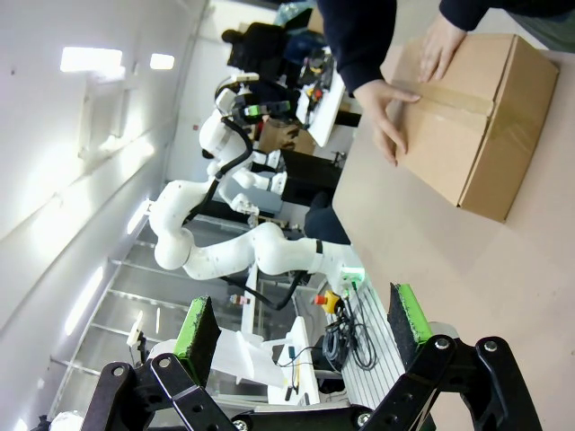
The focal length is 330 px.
> Check the photo: how much farther is the point at (518, 184) than the point at (521, 79)?
About 0.07 m.
> depth of the point at (128, 21)
About 2.76 m.
> In the actual world, the point at (130, 34) is how far from the point at (128, 21)?
About 0.19 m.
> Checking: how far is the point at (109, 100) from my camera right now?
About 2.98 m.
> Compute the depth of the point at (78, 344) in camera coordinates.
About 3.09 m.
